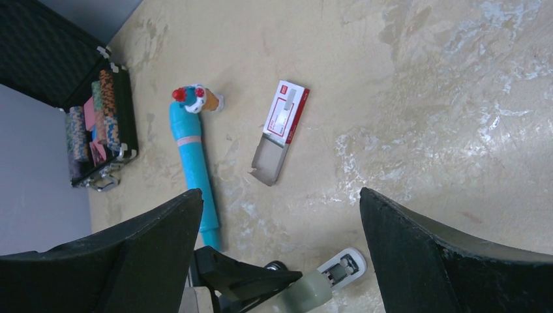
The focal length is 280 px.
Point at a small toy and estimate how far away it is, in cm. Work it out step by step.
Pixel: (198, 100)
Edge pixels: (196, 84), (199, 112)
Size in the image = sqrt((199 - 196)^2 + (112 - 84)^2) = 28 px
Actual size ≈ 3.8 cm
Depth = focal length * actual size / size in the image = 280 * 3.8 / 28 = 38.0 cm
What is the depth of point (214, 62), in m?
0.435
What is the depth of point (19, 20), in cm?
52.0
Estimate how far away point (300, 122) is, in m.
0.338
